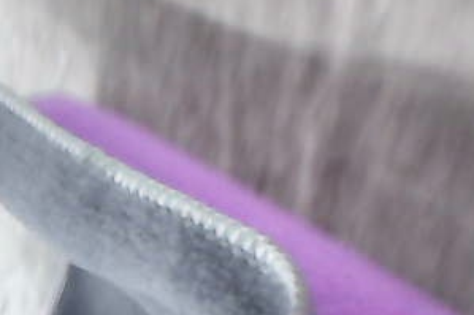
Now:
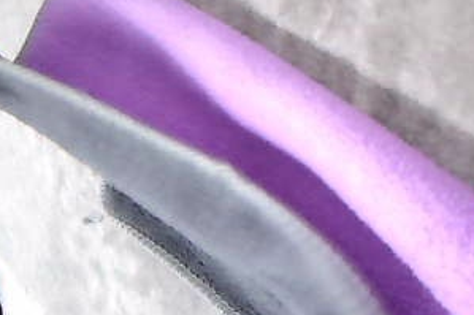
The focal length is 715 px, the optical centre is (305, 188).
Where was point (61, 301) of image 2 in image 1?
out of view
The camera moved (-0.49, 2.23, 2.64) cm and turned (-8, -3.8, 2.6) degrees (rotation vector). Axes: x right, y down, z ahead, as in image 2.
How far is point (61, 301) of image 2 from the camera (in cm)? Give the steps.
Match in image 1: out of view, so can't triangulate
Estimated depth ~ 47.1 cm
